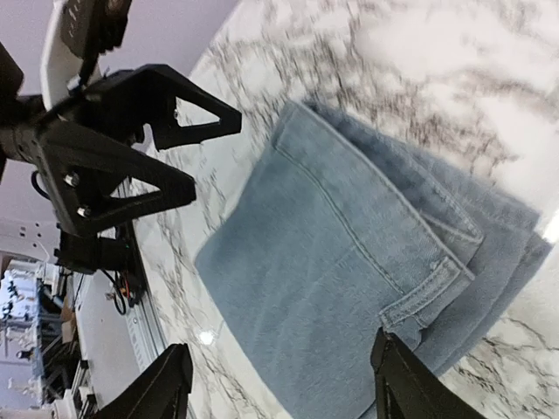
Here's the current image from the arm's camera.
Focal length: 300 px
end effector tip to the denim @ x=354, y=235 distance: 10.4 cm
